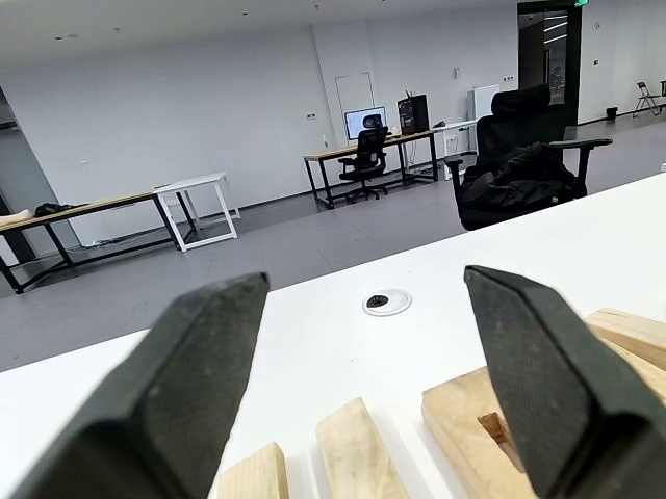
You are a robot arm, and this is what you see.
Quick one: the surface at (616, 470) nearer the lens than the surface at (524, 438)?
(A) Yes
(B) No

(A) Yes

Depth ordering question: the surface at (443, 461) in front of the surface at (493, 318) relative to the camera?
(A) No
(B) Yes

(A) No

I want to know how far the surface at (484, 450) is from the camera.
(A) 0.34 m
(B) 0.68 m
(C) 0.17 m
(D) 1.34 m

(C) 0.17 m

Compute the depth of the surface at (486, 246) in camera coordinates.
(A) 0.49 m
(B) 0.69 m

(A) 0.49 m

